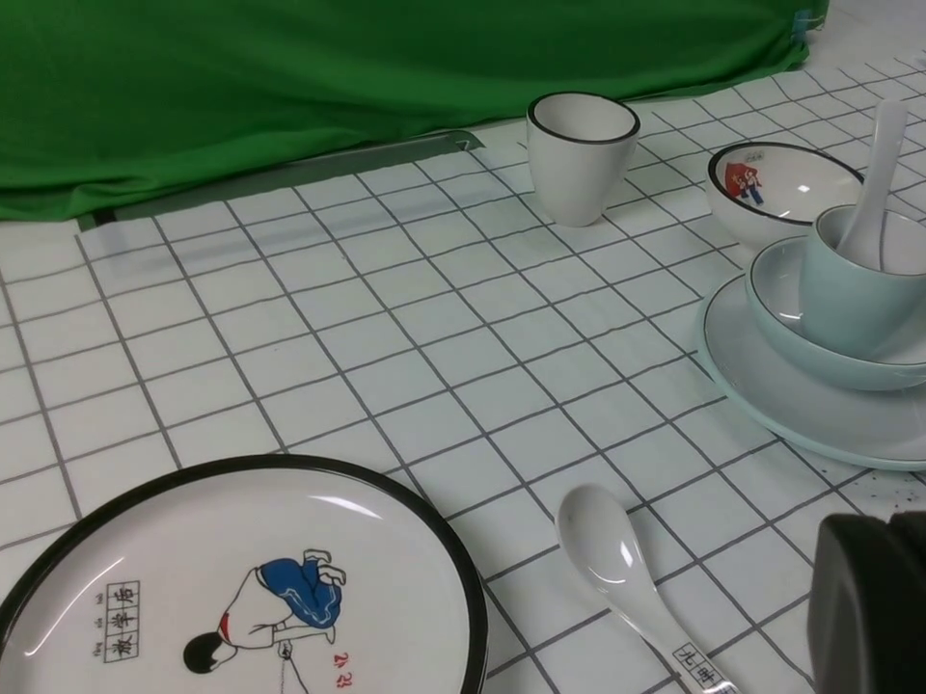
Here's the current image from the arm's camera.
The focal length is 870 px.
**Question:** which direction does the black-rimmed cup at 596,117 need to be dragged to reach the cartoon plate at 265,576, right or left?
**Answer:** left

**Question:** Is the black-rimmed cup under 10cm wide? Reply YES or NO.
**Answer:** YES

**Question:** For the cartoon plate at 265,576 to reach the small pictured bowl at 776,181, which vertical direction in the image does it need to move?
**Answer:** up

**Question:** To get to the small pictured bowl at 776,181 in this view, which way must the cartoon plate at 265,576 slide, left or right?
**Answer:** right

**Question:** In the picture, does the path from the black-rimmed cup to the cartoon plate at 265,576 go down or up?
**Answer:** down

